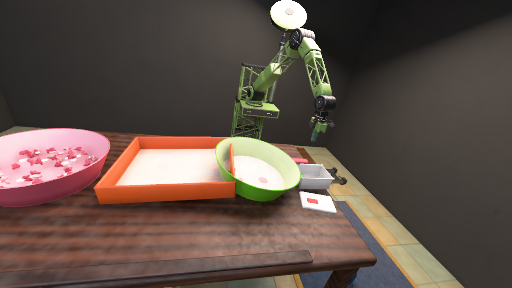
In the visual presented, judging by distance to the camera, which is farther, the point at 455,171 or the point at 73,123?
the point at 73,123

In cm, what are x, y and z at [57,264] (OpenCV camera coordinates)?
(-60.2, 36.6, 59.8)

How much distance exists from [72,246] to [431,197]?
98.12 inches

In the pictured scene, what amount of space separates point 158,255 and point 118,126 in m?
2.558

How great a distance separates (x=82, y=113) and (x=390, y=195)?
3819 mm

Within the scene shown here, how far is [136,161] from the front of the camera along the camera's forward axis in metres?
1.074

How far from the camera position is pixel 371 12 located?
2.548 meters

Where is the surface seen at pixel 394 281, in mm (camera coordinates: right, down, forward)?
(1032, 1025, 1470)

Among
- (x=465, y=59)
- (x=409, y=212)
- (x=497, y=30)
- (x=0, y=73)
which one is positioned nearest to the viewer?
(x=497, y=30)

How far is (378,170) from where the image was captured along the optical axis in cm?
236.8

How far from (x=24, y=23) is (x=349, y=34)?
3.652m

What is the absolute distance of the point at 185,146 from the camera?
123.2 centimetres

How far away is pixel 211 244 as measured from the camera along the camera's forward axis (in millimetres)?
741

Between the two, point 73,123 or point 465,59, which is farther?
point 73,123

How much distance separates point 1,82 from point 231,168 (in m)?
3.062

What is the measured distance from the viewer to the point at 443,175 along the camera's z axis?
1.720 metres

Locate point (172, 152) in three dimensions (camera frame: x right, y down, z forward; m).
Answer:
(-0.502, 0.051, 1.185)

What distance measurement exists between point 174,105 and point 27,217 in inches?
82.90

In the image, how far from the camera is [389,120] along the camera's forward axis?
89.30 inches

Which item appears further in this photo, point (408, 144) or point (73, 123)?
point (73, 123)

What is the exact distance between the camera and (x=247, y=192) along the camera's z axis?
35.75 inches

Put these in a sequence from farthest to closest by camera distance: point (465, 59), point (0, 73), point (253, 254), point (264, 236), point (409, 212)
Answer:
point (0, 73) > point (409, 212) > point (465, 59) > point (264, 236) > point (253, 254)

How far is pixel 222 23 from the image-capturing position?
230.7cm
